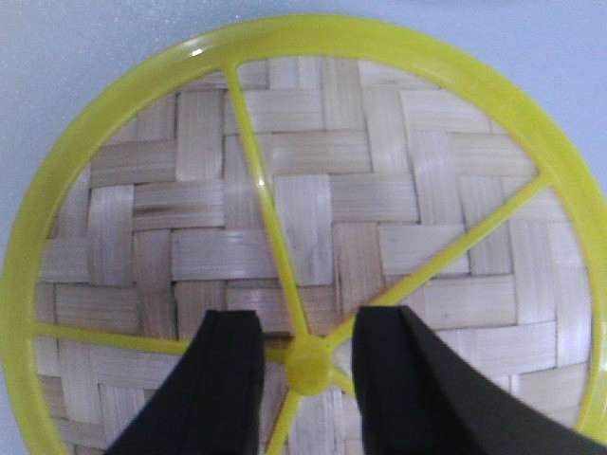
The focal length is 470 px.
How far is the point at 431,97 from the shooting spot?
15.6 centimetres

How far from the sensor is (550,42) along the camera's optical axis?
0.178 meters

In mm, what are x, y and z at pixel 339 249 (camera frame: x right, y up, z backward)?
(12, -10, -145)

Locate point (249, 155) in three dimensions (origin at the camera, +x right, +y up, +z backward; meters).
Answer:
(-0.016, 0.020, -0.150)

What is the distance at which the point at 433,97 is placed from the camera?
15.7 centimetres

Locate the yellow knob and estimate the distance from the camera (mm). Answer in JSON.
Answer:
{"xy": [308, 364], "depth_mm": 136}

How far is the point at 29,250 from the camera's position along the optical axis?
0.532 feet

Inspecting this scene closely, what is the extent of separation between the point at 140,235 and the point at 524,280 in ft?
0.413

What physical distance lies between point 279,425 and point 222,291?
4.5 cm

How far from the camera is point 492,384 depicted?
7.9 cm

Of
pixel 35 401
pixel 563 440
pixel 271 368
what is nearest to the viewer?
pixel 563 440

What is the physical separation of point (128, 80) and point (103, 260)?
6.2 cm

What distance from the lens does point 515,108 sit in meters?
0.159

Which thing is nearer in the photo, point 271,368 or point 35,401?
point 271,368

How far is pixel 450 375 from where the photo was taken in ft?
0.268

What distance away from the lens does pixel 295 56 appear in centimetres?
15.7

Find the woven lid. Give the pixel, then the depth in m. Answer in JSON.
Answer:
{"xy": [313, 203], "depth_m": 0.147}

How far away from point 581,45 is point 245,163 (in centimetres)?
13.6

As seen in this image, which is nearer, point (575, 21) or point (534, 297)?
point (534, 297)
